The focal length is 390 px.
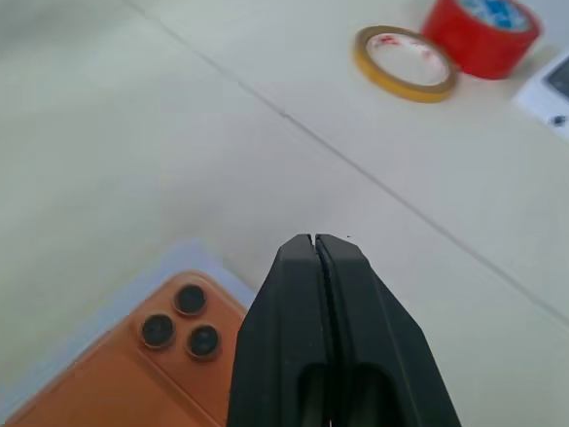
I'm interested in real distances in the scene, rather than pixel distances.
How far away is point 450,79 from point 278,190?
0.240 m

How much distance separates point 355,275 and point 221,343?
120mm

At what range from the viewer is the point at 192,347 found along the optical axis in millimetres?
170

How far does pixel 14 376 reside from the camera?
0.163 m

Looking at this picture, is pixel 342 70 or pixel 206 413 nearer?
pixel 206 413

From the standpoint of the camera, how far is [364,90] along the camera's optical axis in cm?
34.6

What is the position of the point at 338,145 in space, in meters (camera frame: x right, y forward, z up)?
(0.042, 0.296, 0.052)

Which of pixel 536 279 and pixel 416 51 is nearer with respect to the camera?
pixel 536 279

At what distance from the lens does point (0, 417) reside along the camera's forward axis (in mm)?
154

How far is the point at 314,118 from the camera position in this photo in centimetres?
30.9

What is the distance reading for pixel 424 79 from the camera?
0.375 meters

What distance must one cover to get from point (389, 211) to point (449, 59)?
227mm

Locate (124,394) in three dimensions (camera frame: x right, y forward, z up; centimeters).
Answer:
(-6.7, 15.8, -7.6)

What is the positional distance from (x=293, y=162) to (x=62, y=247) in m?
0.154

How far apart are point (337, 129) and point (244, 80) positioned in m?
0.088

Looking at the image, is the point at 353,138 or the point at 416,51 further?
the point at 416,51

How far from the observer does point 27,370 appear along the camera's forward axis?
16.5 cm

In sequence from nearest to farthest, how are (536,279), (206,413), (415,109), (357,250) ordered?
(357,250), (206,413), (536,279), (415,109)

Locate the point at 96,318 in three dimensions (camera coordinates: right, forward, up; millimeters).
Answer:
(-92, 184, -51)

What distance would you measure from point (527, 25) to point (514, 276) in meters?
0.288

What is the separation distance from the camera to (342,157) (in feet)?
0.950

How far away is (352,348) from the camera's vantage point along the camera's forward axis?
60 millimetres

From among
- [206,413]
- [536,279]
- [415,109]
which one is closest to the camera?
[206,413]
